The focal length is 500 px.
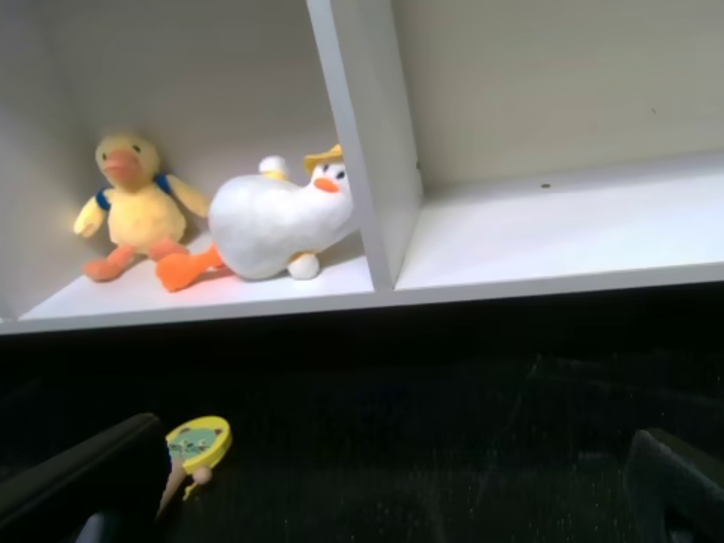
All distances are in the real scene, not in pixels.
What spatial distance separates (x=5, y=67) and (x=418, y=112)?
1.130 feet

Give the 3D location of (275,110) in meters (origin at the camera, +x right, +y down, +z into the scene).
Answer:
(-0.078, -0.146, 0.459)

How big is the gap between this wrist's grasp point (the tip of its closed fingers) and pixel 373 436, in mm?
246

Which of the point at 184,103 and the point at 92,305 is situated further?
the point at 184,103

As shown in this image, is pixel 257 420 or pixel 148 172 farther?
pixel 148 172

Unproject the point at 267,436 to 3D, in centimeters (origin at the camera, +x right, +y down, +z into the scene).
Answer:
(-6.6, 11.8, 35.6)

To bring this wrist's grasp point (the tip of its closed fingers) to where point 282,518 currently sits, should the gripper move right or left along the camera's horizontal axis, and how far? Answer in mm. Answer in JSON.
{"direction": "left", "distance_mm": 55}

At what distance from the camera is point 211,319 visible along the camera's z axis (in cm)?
36.7

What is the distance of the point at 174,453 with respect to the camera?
343 millimetres

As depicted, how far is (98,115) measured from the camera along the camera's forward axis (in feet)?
1.62

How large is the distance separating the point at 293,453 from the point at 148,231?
247mm

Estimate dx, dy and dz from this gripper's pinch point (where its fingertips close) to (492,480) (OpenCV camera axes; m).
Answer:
(0.067, 0.090, 0.180)

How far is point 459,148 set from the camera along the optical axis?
47.0cm

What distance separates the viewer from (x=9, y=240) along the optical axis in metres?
0.42

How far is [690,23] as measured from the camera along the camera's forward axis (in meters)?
0.39

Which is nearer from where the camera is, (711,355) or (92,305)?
(711,355)

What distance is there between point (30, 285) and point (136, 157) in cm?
13.6

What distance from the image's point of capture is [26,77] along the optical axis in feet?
1.46

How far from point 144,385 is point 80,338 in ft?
0.53

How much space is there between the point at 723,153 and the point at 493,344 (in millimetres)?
273

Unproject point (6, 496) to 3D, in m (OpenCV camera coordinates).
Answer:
(-0.045, 0.029, 0.067)

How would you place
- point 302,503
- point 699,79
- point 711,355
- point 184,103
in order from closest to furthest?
1. point 302,503
2. point 711,355
3. point 699,79
4. point 184,103

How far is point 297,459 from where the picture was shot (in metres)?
0.33

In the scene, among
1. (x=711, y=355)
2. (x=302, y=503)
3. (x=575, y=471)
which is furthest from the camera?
(x=711, y=355)

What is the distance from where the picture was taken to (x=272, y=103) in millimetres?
457

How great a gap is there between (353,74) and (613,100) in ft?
0.87

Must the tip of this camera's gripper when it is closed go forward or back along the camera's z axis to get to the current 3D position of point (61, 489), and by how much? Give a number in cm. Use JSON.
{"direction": "back", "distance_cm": 2.7}
